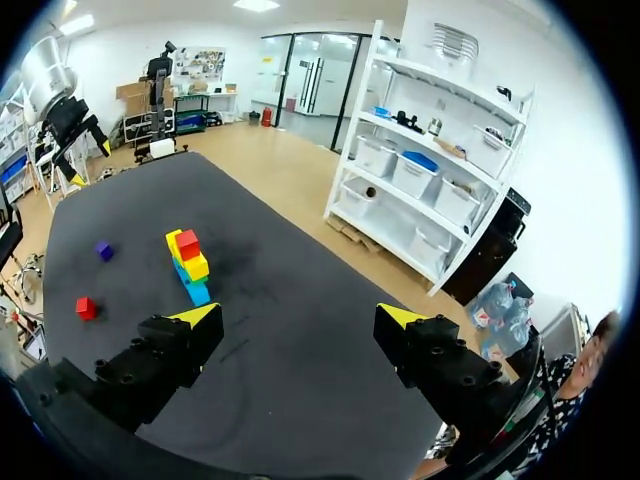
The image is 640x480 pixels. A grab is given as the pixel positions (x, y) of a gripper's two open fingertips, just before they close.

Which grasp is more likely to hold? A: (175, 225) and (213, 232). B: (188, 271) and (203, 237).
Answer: B

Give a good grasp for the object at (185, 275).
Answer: [[166, 243], [206, 253]]

